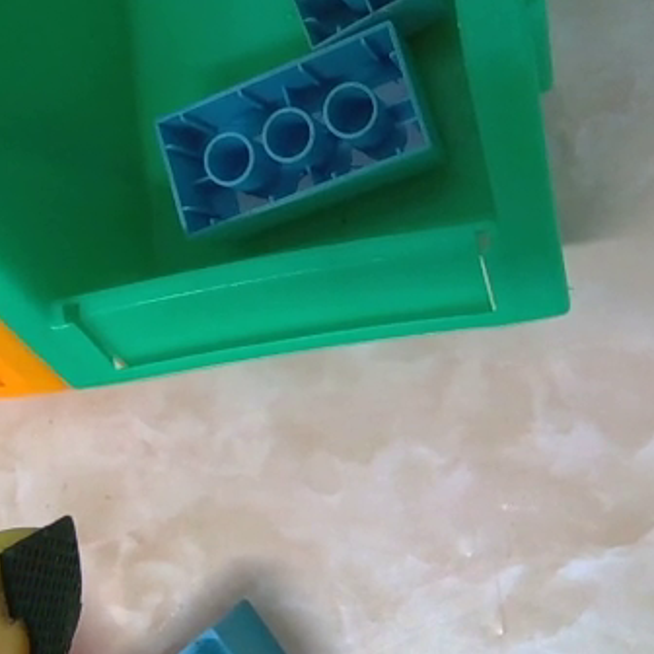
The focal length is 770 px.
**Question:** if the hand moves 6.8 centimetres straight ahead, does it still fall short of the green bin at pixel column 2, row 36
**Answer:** Yes

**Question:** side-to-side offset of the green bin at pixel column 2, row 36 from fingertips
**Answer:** For the green bin at pixel column 2, row 36: 3.4 inches to the left.

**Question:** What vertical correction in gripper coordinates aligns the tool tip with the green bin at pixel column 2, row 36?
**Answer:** For the arm to point straight at the green bin at pixel column 2, row 36, its up/down shift in the gripper frame is 1.9 inches up.

